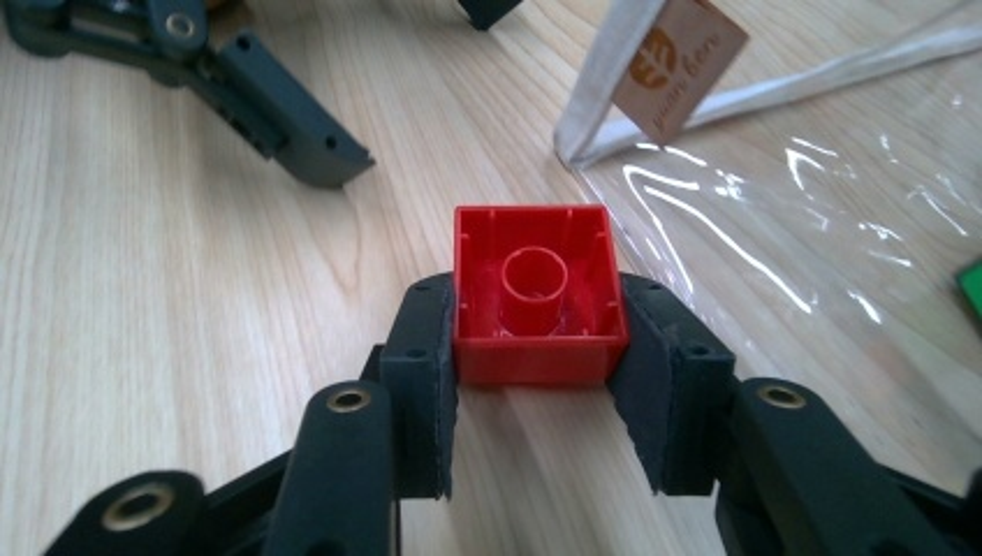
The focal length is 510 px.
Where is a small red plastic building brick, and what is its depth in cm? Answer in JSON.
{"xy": [540, 325], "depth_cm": 8.7}
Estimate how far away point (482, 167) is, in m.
0.148
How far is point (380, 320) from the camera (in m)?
0.120
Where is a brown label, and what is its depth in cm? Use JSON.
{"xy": [693, 40], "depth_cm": 9.9}
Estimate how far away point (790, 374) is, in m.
0.113
